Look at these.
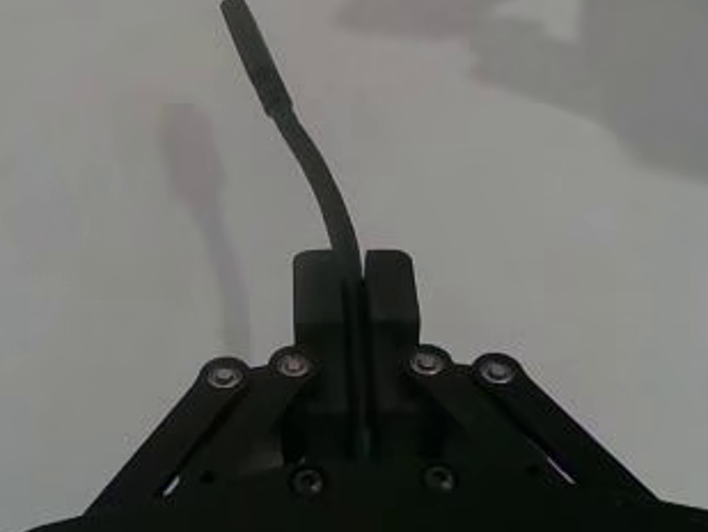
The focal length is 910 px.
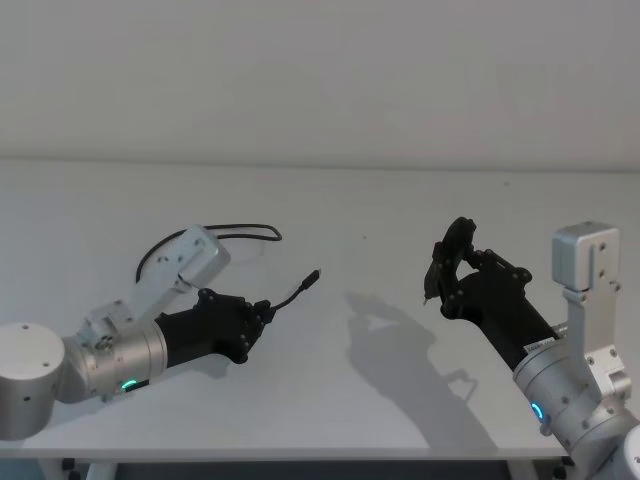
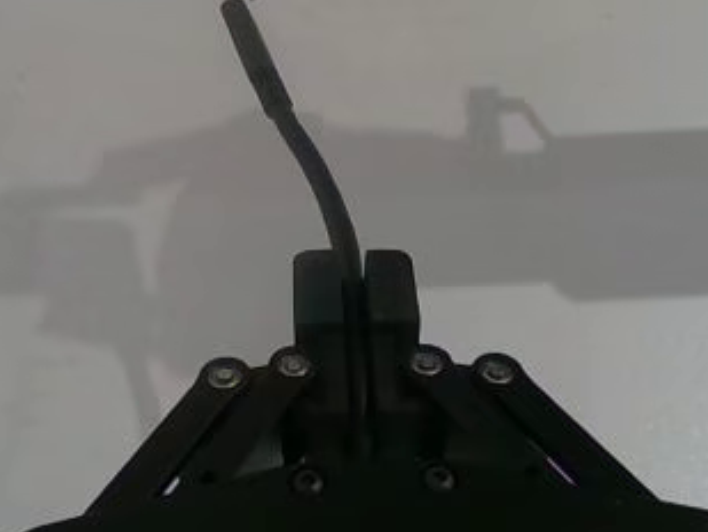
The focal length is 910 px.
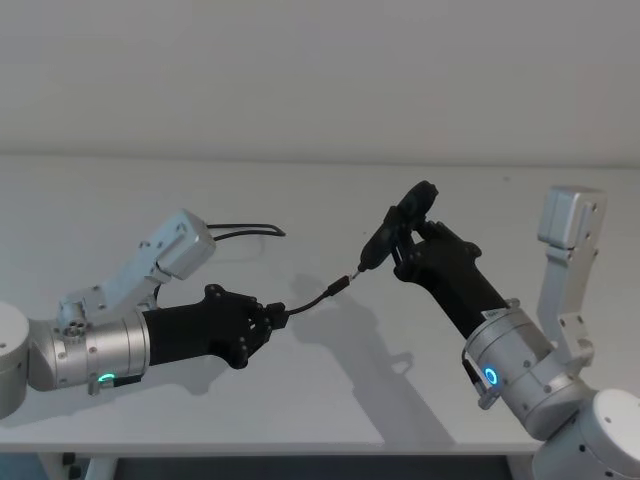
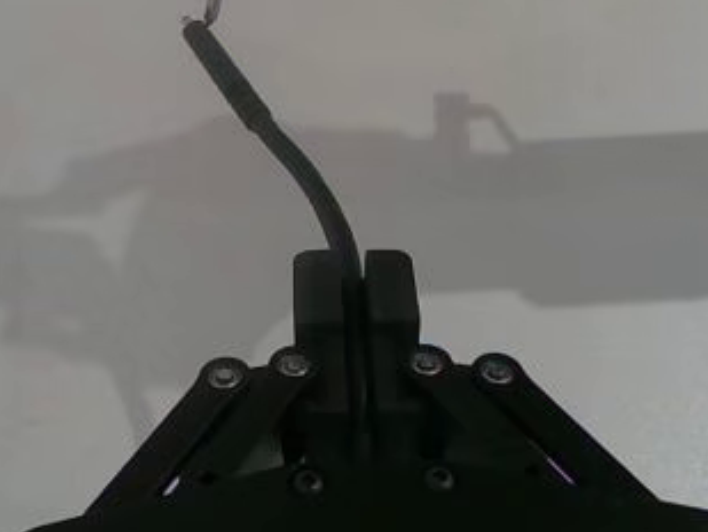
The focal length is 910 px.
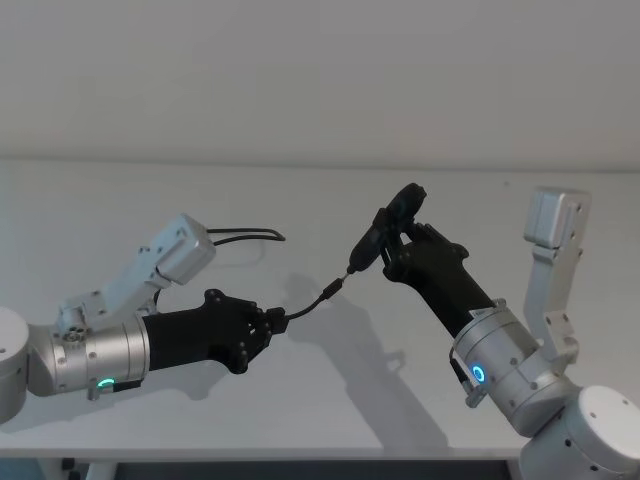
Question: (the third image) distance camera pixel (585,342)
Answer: 0.288 meters

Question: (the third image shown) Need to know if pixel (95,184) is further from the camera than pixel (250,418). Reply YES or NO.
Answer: YES

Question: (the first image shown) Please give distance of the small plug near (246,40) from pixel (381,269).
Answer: 0.158 meters

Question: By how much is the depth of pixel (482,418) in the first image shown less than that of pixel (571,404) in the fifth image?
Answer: 0.130 meters

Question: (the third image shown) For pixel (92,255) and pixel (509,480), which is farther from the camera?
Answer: pixel (92,255)

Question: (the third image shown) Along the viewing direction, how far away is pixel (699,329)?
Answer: 0.289 meters

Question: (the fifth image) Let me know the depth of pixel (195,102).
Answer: 0.359 meters

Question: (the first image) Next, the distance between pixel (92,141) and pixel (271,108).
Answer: 0.058 meters

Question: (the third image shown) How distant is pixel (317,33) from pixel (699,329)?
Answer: 0.195 meters

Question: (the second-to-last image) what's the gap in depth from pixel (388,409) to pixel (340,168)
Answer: 0.187 meters

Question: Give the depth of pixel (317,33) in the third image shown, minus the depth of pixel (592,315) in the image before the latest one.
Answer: 0.086 meters

